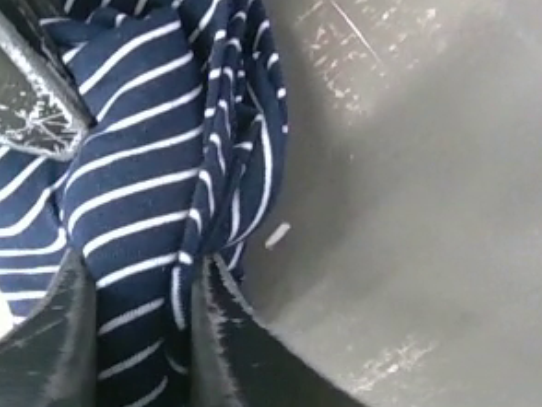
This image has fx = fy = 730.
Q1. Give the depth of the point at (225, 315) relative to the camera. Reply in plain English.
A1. Roughly 4.2 inches from the viewpoint.

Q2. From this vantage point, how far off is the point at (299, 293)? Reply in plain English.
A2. Roughly 6.6 inches.

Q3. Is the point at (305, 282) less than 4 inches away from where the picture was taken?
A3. nope

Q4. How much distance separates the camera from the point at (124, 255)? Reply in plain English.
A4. I'd estimate 4.9 inches.

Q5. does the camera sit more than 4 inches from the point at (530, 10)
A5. yep

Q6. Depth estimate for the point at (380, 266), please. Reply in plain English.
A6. Its depth is about 6.3 inches.

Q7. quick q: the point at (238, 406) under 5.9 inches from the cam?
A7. yep

